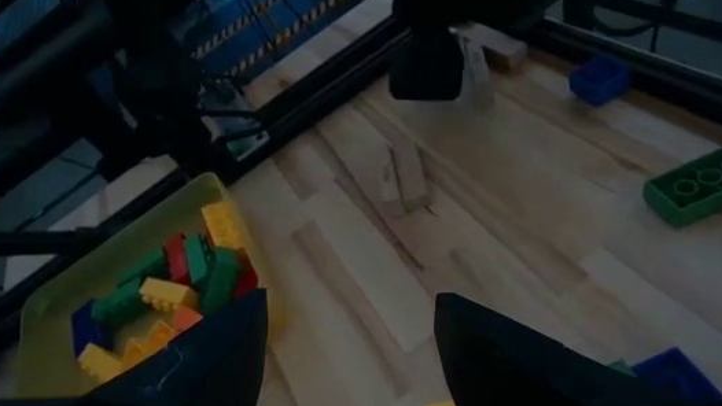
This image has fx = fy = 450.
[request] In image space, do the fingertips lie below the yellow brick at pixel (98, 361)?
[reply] no
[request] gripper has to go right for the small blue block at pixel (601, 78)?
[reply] yes
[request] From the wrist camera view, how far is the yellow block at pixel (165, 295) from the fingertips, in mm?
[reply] 363
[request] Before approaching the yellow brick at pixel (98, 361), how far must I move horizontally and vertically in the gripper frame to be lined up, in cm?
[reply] 21.8 left, then 20.9 down
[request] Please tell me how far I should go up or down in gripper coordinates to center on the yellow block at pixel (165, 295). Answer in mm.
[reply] 155 down
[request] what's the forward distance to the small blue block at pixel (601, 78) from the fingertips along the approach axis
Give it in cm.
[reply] 31.0
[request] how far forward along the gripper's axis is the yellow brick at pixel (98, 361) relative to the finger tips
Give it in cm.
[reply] 25.6
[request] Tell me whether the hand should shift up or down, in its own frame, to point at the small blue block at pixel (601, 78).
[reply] up
